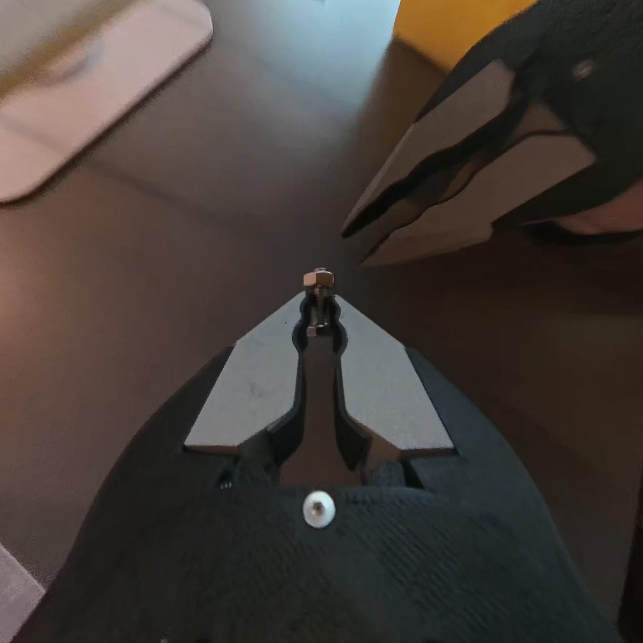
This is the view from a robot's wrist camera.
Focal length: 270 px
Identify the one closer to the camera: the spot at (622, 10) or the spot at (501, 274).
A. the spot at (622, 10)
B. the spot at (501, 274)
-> A.
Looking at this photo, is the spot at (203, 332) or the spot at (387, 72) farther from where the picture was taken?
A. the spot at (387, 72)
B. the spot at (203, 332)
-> A.
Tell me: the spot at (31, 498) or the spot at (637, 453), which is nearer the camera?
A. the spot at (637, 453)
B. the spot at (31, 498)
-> B.
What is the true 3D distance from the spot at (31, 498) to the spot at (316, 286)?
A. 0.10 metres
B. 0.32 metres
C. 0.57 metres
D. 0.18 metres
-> D.
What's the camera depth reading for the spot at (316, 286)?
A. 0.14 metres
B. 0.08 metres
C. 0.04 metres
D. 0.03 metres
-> A.
